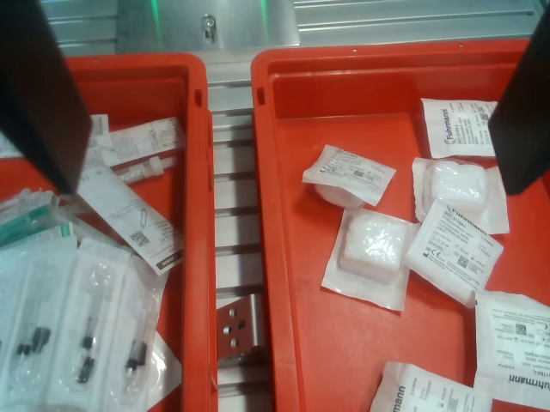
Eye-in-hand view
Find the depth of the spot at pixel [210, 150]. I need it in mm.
477
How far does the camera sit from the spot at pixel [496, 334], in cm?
40.5
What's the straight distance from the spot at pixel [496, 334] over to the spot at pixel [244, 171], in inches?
10.4
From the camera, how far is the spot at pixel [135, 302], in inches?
16.3
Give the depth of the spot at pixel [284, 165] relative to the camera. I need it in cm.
51.6
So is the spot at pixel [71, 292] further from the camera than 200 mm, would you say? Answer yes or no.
Yes.
